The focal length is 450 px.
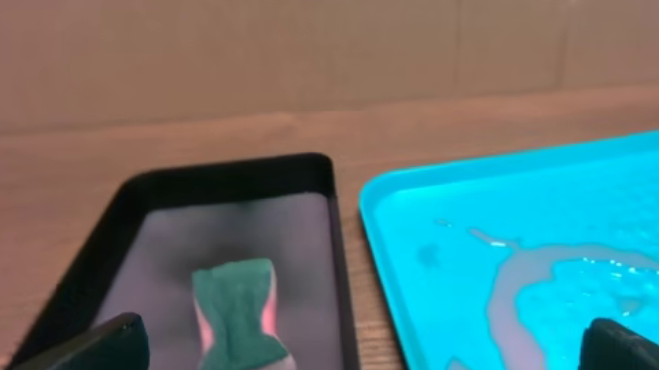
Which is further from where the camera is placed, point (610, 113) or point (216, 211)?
point (610, 113)

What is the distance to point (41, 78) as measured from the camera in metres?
0.60

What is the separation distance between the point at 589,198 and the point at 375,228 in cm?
19.2

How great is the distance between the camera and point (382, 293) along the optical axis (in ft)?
1.03

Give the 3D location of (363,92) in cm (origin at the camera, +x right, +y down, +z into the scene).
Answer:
(4.6, -12.5, 60.0)

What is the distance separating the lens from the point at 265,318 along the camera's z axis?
27.7 centimetres

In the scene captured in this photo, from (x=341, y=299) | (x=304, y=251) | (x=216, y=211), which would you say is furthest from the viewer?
(x=216, y=211)

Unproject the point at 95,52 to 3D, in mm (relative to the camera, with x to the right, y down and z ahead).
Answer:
(-292, -166, 579)

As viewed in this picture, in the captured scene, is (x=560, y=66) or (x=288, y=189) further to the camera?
(x=560, y=66)

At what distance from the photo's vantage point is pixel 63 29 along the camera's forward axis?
0.56 metres

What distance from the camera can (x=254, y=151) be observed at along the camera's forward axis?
0.52 meters

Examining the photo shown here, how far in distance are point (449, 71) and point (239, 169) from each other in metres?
0.33

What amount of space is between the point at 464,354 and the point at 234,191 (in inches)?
9.97

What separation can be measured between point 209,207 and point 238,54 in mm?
239

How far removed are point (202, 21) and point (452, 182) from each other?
364mm

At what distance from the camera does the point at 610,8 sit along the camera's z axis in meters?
0.54

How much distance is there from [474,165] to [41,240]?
40.0cm

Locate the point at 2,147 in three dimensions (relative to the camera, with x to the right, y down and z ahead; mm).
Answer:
(-416, -48, 599)

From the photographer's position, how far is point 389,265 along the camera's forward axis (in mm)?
334

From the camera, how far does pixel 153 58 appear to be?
581mm

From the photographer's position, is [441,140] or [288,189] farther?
[441,140]

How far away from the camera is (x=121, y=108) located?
618 millimetres

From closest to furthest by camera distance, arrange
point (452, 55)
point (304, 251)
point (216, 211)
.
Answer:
point (304, 251), point (216, 211), point (452, 55)
